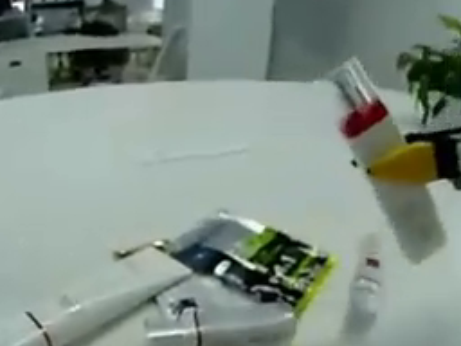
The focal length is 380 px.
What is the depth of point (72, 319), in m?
0.289
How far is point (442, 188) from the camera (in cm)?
61.7
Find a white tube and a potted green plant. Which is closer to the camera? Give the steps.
White tube: at (96, 301), depth ≈ 30.8 cm
Potted green plant: at (433, 67), depth ≈ 85.0 cm
Depths: 30.8 < 85.0
Closer: white tube
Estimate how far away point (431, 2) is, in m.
2.028
